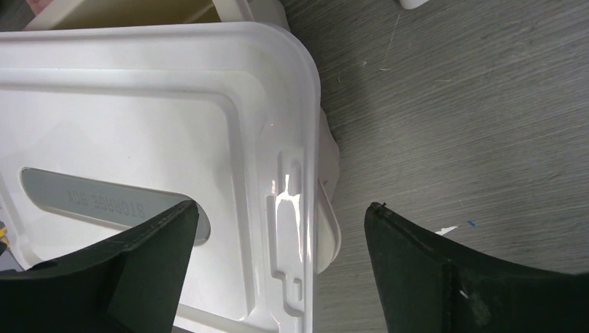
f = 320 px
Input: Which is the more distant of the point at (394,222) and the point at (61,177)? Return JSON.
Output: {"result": "point at (61,177)"}
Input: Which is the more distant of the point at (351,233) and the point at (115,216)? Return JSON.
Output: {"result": "point at (351,233)"}
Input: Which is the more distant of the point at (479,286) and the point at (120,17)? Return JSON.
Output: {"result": "point at (120,17)"}
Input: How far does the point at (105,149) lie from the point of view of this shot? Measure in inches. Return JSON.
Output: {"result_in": 7.8}
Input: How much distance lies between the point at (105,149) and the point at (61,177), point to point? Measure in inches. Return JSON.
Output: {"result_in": 2.2}
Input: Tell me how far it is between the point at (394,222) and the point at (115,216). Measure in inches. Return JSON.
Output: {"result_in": 7.6}
